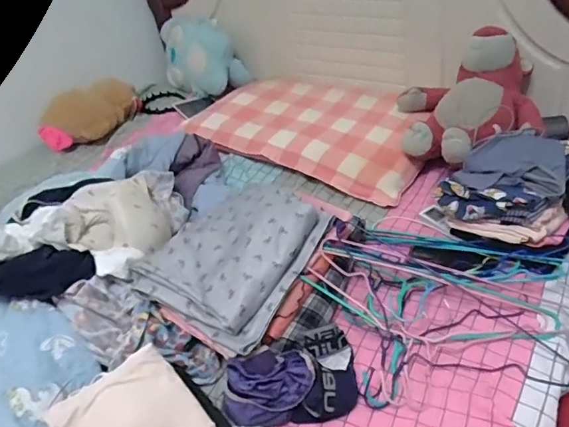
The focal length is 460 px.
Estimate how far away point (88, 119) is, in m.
1.324
